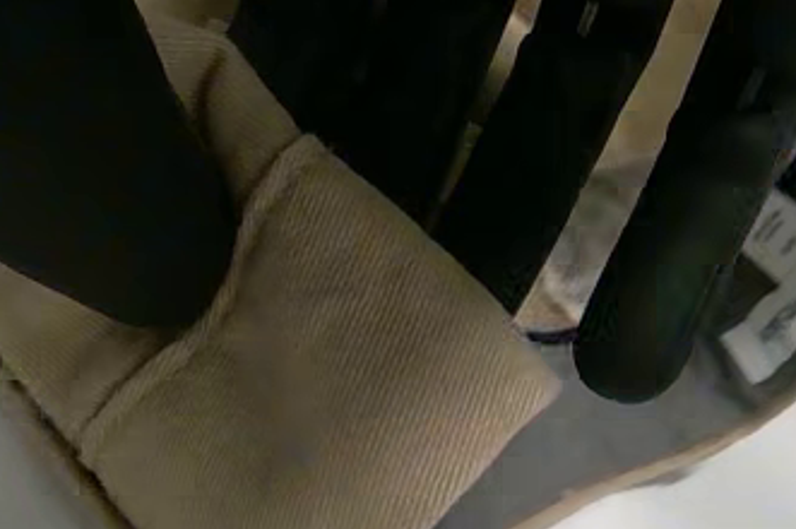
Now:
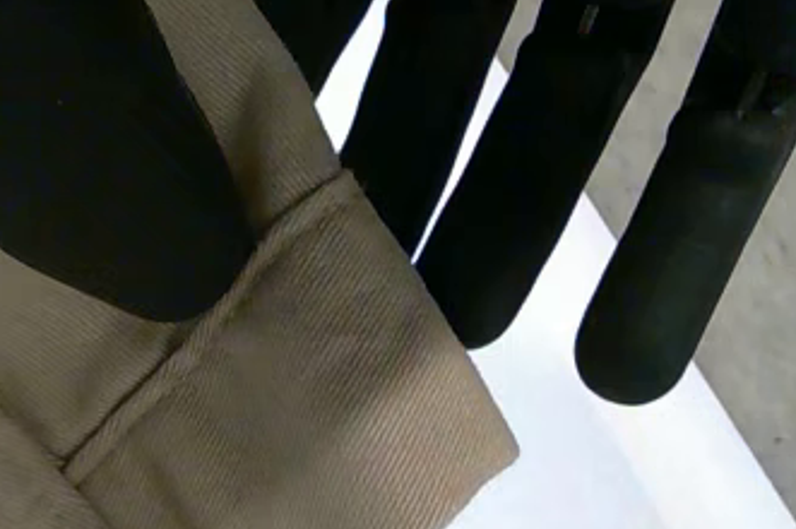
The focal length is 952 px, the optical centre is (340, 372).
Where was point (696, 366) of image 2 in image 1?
out of view
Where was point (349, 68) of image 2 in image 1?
hidden
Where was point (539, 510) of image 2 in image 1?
out of view
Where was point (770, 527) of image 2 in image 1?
out of view
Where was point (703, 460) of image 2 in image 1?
out of view
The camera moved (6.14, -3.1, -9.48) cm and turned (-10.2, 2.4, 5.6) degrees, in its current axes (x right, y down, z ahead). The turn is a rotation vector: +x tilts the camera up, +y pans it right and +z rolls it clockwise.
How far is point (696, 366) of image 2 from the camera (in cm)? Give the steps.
Match in image 1: out of view, so can't triangulate
Depth by eye ≈ 63.3 cm
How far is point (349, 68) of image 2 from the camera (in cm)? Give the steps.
Match in image 1: hidden, so can't triangulate
Depth by eye ≈ 48.4 cm
